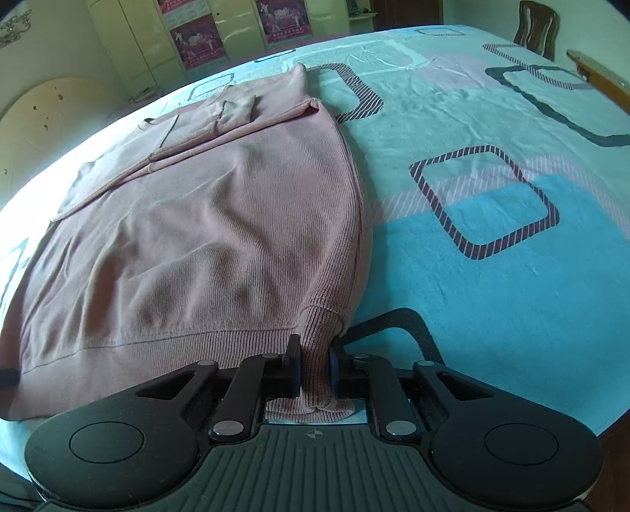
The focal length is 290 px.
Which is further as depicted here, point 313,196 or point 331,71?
point 331,71

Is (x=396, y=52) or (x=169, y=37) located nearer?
(x=396, y=52)

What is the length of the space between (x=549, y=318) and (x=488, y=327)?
0.147 ft

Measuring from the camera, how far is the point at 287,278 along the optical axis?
0.611ft

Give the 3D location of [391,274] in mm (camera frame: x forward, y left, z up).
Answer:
(179, -48, -1)

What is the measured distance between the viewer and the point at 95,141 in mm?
578

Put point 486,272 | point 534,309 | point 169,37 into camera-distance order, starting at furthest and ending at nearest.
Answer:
point 169,37 → point 486,272 → point 534,309

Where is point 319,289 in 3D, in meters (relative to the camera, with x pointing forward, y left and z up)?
(0.135, -0.002, -0.008)

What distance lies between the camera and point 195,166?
12.28 inches

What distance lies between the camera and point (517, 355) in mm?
131

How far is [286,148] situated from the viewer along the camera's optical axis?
0.281 meters

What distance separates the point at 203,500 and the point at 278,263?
164mm

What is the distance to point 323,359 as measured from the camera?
118 mm

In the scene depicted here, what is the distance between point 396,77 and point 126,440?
0.477 meters

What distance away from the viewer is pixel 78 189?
0.394m

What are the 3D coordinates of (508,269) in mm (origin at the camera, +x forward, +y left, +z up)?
(160, -125, 2)

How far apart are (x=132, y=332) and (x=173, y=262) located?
0.064 m

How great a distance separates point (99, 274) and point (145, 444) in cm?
24.5

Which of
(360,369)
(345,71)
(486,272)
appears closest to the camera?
(360,369)

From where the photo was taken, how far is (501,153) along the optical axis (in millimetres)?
221

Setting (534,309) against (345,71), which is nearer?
(534,309)

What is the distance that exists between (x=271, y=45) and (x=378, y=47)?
214.7cm

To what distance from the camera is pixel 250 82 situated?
453mm
